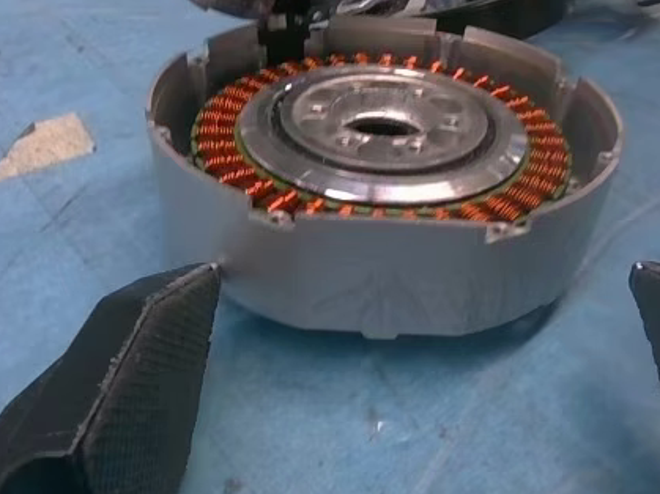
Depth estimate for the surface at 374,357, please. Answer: about 11.7cm
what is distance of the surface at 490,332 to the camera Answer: about 12.3cm
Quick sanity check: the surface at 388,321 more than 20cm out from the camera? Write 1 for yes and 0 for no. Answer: 0
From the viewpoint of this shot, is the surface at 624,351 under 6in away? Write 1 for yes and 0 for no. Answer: 1
